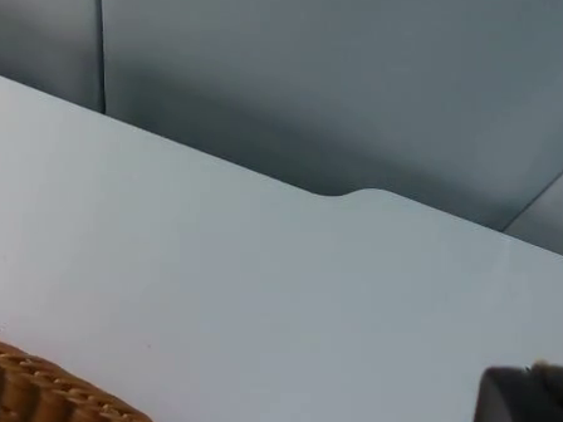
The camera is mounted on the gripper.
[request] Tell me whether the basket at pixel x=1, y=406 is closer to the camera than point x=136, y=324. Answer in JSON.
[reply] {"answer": true}
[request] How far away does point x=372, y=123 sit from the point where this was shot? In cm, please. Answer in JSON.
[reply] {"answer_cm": 67.3}
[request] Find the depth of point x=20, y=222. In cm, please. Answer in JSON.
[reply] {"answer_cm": 60.5}
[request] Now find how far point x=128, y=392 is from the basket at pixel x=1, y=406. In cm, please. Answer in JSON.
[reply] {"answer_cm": 9.1}
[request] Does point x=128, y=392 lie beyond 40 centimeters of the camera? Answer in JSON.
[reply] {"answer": true}
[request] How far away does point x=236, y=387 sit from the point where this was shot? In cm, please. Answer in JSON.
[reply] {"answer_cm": 57.7}
